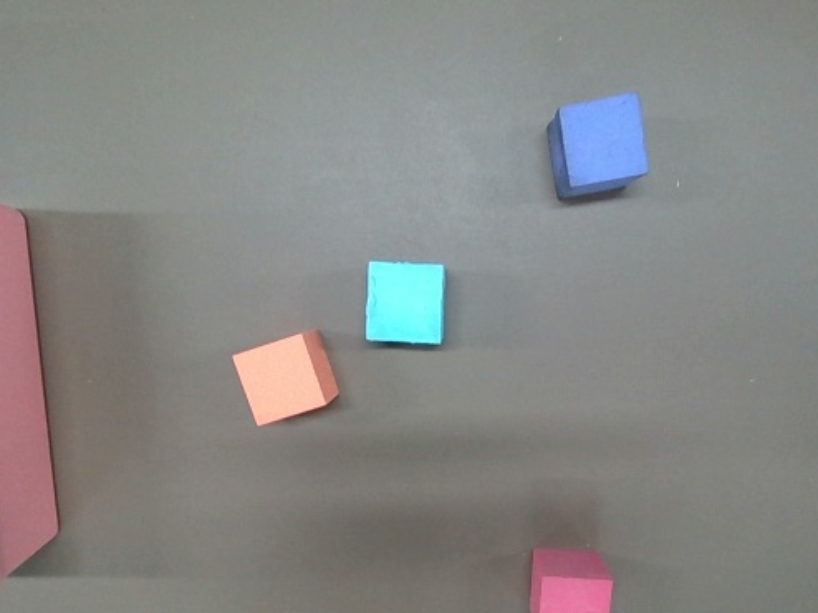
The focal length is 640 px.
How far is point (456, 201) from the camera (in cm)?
53.8
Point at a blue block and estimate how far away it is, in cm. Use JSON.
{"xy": [596, 135], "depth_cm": 46.8}
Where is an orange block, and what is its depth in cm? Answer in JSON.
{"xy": [288, 376], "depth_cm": 50.7}
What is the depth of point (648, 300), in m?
0.544
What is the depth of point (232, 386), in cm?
57.1
